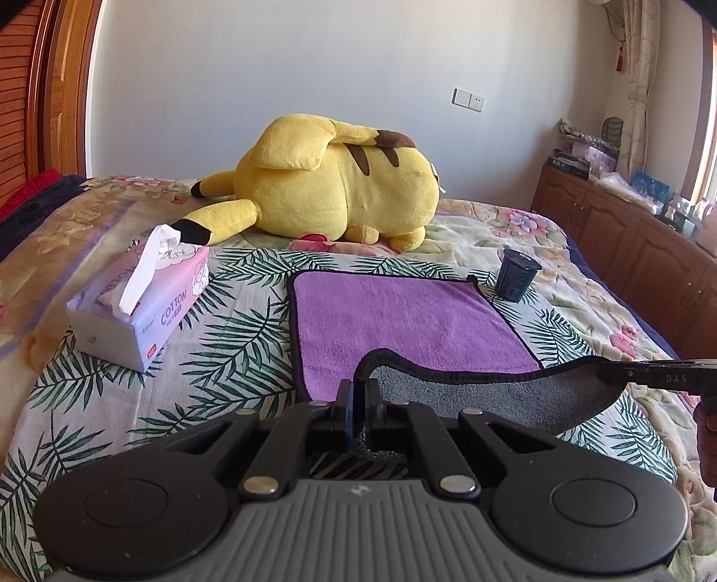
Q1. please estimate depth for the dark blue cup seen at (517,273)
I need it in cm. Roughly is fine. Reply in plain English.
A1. Depth: 46 centimeters.

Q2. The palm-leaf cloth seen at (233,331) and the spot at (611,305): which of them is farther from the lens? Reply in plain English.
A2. The spot at (611,305) is further away.

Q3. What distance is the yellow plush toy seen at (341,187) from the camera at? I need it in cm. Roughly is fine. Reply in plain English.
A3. Estimated at 55 centimeters.

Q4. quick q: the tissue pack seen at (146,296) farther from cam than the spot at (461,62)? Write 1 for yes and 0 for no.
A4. 0

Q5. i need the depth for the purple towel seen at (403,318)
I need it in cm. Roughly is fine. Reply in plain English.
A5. 38 centimeters, roughly.

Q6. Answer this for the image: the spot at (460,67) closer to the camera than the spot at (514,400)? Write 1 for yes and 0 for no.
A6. 0

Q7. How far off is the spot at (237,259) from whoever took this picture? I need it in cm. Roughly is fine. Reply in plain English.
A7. Close to 43 centimeters.

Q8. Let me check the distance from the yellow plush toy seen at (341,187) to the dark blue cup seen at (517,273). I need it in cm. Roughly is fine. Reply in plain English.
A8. 32 centimeters

